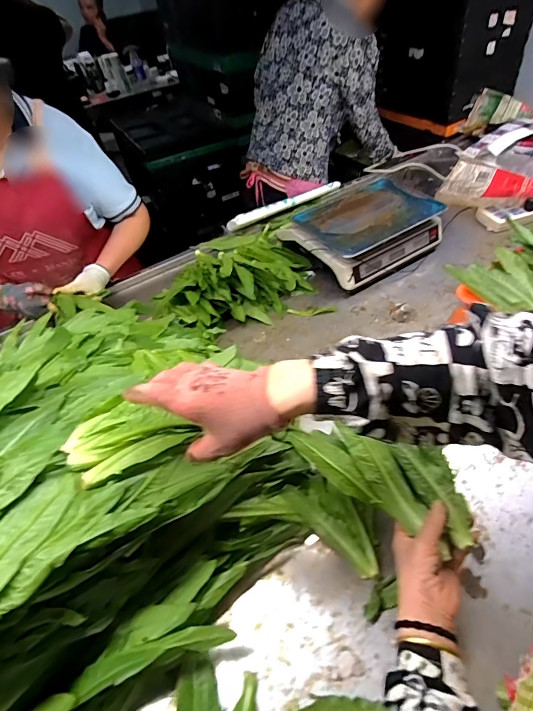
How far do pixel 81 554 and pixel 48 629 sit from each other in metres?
0.082

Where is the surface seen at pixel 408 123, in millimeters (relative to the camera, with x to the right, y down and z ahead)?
(604, -978, 1500)

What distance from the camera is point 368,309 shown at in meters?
0.834

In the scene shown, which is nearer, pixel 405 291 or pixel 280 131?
pixel 405 291

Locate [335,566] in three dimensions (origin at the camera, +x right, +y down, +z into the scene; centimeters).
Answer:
(9.7, 28.6, 52.1)

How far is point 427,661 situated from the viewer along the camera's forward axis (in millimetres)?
354

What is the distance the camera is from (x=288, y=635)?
483 millimetres

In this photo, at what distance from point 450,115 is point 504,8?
32.5 cm

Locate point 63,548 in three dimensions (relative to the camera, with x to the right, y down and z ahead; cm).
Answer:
(-18.6, 17.9, 38.8)

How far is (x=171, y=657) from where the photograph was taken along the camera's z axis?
1.462ft

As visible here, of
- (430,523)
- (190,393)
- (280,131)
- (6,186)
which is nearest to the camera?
(190,393)

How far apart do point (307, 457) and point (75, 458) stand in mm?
282

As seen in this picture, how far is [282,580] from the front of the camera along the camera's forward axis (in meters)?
0.525

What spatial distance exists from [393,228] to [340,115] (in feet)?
1.830

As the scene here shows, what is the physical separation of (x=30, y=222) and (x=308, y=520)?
2.621ft

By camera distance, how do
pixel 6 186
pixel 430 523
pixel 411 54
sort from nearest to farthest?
1. pixel 430 523
2. pixel 6 186
3. pixel 411 54

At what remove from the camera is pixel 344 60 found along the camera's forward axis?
1028mm

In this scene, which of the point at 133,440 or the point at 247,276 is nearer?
the point at 133,440

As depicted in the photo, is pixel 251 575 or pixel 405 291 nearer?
pixel 251 575

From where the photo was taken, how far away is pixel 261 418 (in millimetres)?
336

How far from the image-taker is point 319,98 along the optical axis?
1096 mm

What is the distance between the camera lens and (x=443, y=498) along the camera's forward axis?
1.499 feet

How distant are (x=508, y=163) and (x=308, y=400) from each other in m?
1.368
